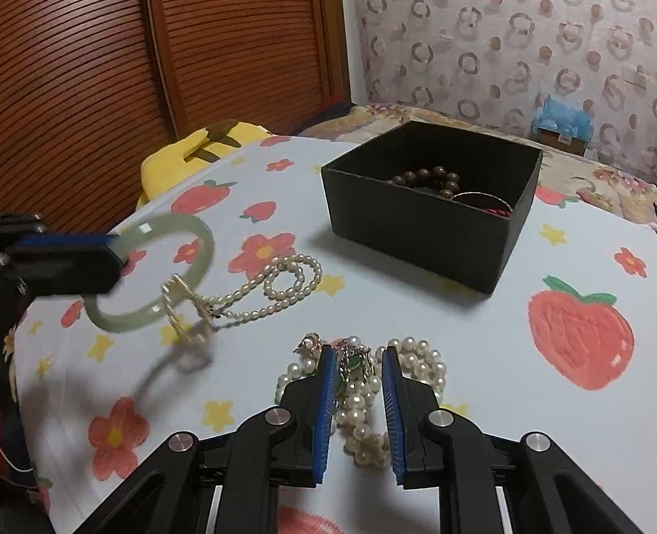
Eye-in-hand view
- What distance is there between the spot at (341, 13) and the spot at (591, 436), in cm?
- Around 240.9 cm.
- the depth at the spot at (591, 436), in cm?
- Around 9.6 cm.
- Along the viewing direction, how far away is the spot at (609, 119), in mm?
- Around 1148 mm.
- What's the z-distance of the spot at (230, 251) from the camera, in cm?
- Around 25.3 cm.
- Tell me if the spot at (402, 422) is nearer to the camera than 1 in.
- No.
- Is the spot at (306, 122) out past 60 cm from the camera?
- Yes.
